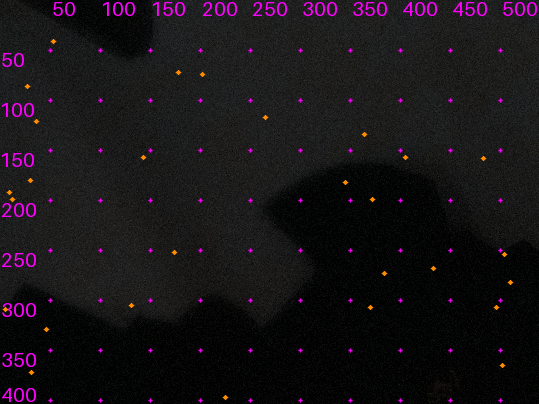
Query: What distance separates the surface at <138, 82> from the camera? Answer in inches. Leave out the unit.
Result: 23.2
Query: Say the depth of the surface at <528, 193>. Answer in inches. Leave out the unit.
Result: 18.1
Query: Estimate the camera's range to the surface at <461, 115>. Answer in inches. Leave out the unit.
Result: 18.1
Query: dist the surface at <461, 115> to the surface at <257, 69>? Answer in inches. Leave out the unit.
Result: 6.2
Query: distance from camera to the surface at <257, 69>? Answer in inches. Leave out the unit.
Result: 20.8
